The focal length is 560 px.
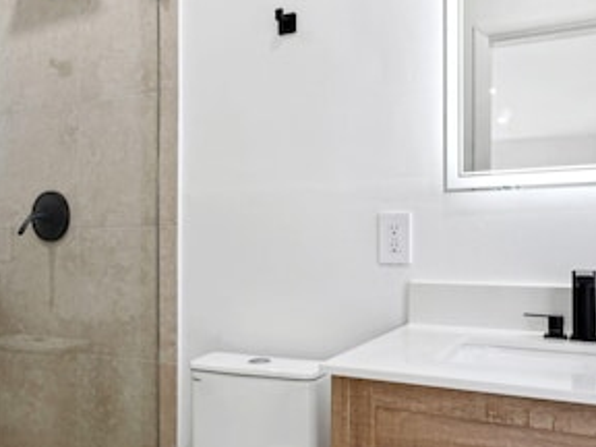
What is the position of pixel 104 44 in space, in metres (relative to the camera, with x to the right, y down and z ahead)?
(-0.55, -0.52, 1.65)

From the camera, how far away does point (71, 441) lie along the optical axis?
1.58 meters

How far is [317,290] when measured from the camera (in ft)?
5.09

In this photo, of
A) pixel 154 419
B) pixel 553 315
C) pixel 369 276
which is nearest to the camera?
pixel 553 315

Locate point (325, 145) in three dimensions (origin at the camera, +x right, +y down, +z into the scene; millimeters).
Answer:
(81, -213, 1546)

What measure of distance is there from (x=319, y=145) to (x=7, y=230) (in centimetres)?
83

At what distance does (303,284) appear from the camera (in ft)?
5.16

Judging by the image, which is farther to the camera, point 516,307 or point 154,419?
point 154,419

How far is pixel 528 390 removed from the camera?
83cm

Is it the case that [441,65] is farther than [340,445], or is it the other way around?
[441,65]

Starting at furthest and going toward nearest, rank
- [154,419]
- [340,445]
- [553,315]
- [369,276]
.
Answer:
[154,419], [369,276], [553,315], [340,445]

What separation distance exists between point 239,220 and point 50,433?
30.0 inches

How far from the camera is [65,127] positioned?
5.10ft

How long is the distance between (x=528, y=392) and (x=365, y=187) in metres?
0.77

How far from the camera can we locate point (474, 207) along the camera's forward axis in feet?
4.47

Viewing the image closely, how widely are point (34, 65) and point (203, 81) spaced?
467 millimetres

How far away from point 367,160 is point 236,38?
56 centimetres

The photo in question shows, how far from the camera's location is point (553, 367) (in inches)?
44.4

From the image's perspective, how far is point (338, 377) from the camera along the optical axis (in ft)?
3.26

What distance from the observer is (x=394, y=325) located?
1.45m

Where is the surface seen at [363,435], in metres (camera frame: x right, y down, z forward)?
(0.12, 0.37, 0.97)

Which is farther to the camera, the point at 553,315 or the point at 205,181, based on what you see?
the point at 205,181

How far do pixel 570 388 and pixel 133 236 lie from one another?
1283 mm
